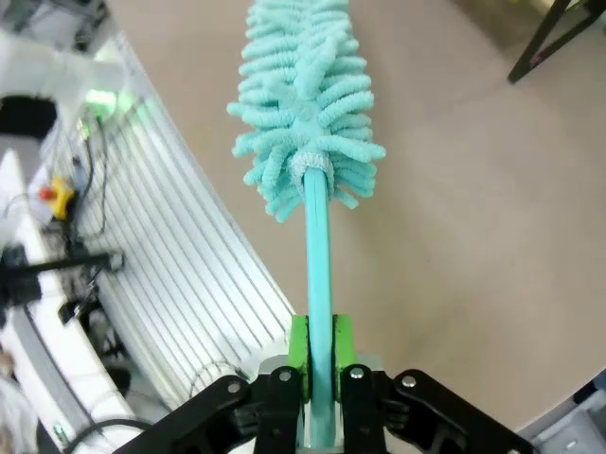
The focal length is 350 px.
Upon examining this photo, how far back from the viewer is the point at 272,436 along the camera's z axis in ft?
0.248

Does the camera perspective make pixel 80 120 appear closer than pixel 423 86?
No

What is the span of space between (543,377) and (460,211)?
0.240 m

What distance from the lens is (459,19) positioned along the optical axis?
31.9cm

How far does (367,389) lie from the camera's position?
91mm

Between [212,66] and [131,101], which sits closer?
[212,66]

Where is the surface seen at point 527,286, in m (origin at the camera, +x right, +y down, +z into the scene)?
(0.267, 0.056, 0.327)

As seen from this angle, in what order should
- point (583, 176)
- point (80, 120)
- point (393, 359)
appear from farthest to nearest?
point (80, 120), point (393, 359), point (583, 176)

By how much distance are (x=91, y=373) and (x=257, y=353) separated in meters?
0.423

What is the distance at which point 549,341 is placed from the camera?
12.48 inches

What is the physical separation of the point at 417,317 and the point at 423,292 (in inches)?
1.25

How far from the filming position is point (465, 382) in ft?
1.202

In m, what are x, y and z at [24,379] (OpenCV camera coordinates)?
(-0.890, 0.475, 0.820)

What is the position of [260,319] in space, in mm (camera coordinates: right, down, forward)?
(-59, 154, 631)

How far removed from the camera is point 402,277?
1.281ft

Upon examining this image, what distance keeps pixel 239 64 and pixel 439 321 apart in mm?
434

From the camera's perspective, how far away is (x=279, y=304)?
607mm

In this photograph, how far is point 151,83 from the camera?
52.1 cm

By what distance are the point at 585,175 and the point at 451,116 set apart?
17.6 cm

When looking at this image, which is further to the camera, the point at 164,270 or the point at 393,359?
the point at 164,270

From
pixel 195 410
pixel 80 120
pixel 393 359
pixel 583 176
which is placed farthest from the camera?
pixel 80 120

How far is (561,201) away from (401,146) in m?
0.201

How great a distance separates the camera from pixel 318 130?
14.2 cm
